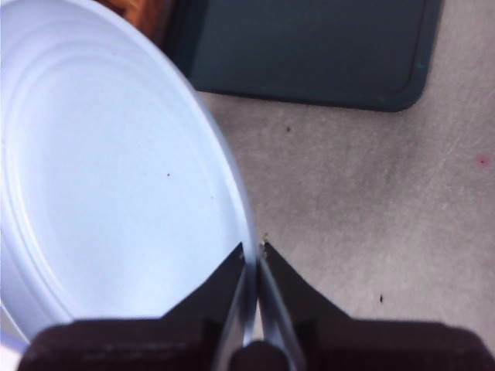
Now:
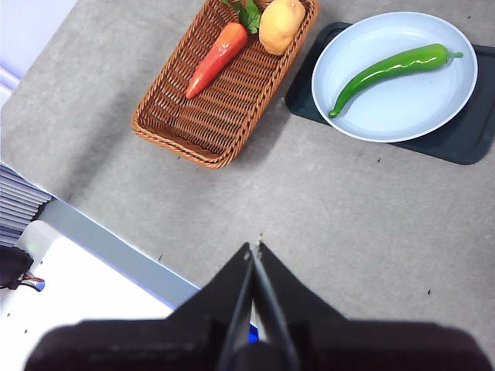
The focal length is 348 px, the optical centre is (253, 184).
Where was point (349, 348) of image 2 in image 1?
on the gripper
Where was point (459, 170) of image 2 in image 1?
[391, 121]
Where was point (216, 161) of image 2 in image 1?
hidden
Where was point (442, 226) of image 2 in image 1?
[383, 204]
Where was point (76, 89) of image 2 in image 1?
out of view
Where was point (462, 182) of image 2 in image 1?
[399, 136]
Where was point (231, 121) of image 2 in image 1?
hidden
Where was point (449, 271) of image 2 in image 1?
[402, 265]
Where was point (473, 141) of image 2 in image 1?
[404, 75]
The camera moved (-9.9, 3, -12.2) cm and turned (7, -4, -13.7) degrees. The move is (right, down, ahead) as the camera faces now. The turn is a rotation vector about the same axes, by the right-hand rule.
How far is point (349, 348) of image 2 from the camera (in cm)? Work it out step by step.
In image 1: it moves with the camera, so can't triangulate
Depth by eye ~ 5.3 cm
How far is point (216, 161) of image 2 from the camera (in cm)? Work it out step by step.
In image 1: hidden, so can't triangulate
Depth by eye ~ 45.2 cm
